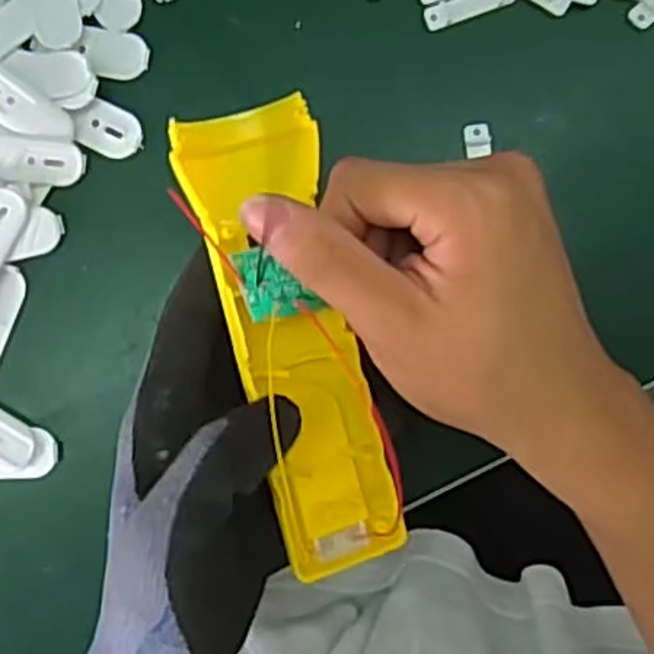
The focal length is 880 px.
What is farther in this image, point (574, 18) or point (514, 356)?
point (574, 18)

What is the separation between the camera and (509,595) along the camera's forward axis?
0.463m

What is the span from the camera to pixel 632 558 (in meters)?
0.324

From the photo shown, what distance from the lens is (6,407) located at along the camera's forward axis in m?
0.356

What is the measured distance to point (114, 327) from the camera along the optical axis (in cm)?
36.3

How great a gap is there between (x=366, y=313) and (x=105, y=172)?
5.78 inches

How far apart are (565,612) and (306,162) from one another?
266 millimetres

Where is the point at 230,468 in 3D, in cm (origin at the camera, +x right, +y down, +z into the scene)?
(-2.9, 4.1, 26.2)

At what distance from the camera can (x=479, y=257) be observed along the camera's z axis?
261 mm

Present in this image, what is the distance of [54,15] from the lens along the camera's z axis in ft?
1.131

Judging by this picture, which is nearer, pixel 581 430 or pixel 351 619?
pixel 581 430

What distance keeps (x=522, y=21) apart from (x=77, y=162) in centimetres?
19.0

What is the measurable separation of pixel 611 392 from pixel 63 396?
212 millimetres

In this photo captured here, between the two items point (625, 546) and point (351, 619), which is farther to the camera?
point (351, 619)

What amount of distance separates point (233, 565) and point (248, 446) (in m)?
0.048

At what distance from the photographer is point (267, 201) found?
25.8 centimetres

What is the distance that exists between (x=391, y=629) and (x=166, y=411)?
0.670 feet

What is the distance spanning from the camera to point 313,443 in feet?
1.029

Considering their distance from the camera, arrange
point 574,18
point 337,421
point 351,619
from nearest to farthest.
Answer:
point 337,421 → point 574,18 → point 351,619

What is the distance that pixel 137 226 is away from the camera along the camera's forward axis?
360 millimetres

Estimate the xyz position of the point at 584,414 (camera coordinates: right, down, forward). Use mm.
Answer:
(82, 27, 289)

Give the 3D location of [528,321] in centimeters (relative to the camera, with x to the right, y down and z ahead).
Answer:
(6.1, -0.2, 27.3)

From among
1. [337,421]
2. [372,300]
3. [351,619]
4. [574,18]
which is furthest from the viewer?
[351,619]
